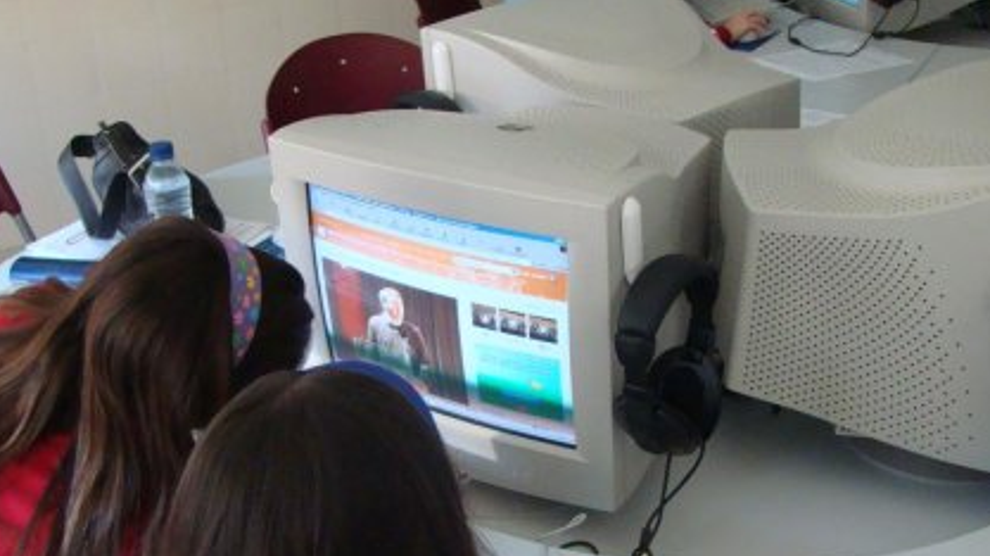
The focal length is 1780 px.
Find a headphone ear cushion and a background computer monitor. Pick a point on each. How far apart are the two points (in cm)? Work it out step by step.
Headphone ear cushion: at (687, 397), depth ≈ 149.6 cm
Background computer monitor: at (931, 260), depth ≈ 146.3 cm
Gap in the image plane ≈ 22.9 cm
Depth gap = 149.6 - 146.3 = 3.3 cm
Straight-line distance = √(gap in the image plane² + depth gap²) = √(22.9² + 3.3²) = 23.1 cm
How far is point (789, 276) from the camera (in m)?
1.534
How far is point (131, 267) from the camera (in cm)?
135.7
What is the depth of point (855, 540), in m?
1.585
